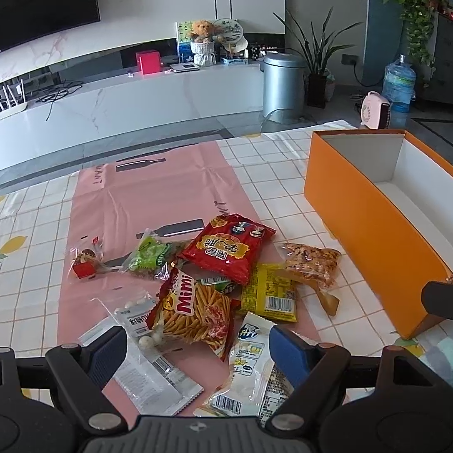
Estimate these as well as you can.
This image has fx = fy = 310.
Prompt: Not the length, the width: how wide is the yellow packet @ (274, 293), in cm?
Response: 6.4

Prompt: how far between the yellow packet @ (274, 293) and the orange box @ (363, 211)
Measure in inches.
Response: 6.0

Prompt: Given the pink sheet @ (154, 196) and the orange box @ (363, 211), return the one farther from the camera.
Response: pink sheet

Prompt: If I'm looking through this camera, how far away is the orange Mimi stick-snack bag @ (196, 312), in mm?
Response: 296

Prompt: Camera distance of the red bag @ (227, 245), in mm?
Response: 382

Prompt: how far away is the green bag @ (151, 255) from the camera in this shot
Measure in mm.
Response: 387

